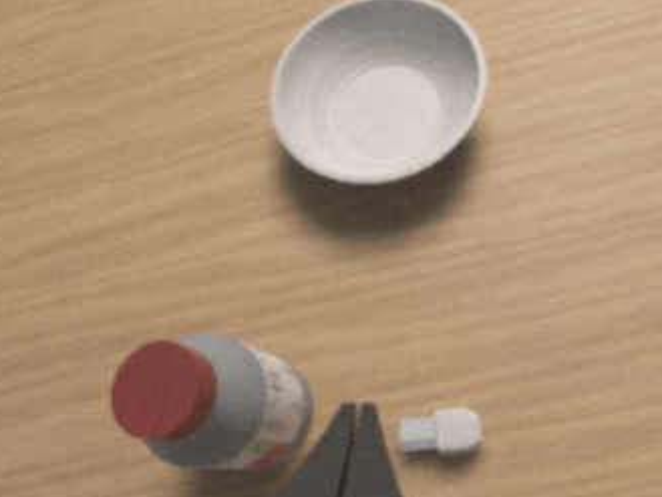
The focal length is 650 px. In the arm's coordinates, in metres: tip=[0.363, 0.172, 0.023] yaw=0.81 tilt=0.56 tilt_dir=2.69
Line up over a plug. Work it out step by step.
Plug: at (443, 431)
Where the gripper would land: (429, 434)
Offset right in the image ≈ 0.006 m
Offset up in the image ≈ 0.001 m
Image right, in the arm's axes = (cos(yaw), sin(yaw)) = (cos(0.81), sin(0.81)) = (0.689, 0.724)
Image up, in the arm's axes = (-sin(yaw), cos(yaw)) = (-0.724, 0.689)
Move = offset right × image right + offset up × image up = 0.006 × (0.689, 0.724) + 0.001 × (-0.724, 0.689) = (0.003, 0.005) m
Goal = tip + move = (0.363, 0.172) + (0.003, 0.005) = (0.366, 0.177) m
Length of the move = √(0.003² + 0.005²) = 0.006 m
Lined up before the move (within 0.02 m)? 0.006 < 0.02, so yes
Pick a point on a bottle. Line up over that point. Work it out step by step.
Bottle: at (212, 403)
Where the gripper would land: (429, 434)
Offset right in the image ≈ -0.061 m
Offset up in the image ≈ 0.006 m
Image right, in the arm's axes = (cos(yaw), sin(yaw)) = (cos(0.81), sin(0.81)) = (0.689, 0.724)
Image up, in the arm's axes = (-sin(yaw), cos(yaw)) = (-0.724, 0.689)
Move = offset right × image right + offset up × image up = -0.061 × (0.689, 0.724) + 0.006 × (-0.724, 0.689) = (-0.046, -0.040) m
Goal = tip + move = (0.363, 0.172) + (-0.046, -0.040) = (0.317, 0.132) m
Length of the move = √((-0.046)² + (-0.040)²) = 0.061 m
Lined up before the move (within 0.02 m)? 0.061 ≥ 0.02, so no
